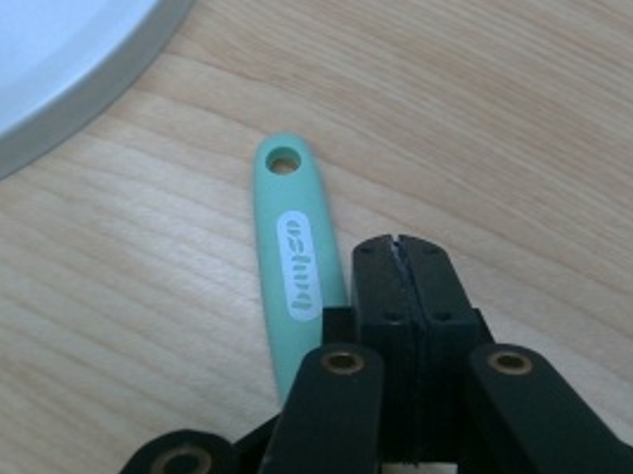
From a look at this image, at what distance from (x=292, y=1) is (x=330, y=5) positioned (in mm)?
11

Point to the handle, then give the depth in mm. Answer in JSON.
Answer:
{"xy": [295, 257], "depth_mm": 105}

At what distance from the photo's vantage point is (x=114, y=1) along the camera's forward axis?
134 millimetres

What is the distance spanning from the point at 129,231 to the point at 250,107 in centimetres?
4.2

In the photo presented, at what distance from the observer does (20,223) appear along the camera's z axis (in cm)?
12.1

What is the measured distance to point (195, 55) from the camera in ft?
0.46

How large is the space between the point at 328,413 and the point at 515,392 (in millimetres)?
24

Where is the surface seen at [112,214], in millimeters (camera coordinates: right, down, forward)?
(-47, -5, 121)

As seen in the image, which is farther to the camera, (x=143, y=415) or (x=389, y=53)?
(x=389, y=53)

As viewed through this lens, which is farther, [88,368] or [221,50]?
[221,50]

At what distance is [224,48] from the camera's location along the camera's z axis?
139 millimetres

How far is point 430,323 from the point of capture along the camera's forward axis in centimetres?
7.4

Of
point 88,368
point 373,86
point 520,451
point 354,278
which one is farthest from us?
point 373,86

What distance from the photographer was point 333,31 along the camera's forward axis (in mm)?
141

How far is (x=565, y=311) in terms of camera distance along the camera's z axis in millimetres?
108

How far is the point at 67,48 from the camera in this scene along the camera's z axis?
0.13m

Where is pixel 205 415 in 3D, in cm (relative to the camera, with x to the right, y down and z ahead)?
(-2.2, 3.6, 10.3)

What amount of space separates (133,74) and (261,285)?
0.07 meters
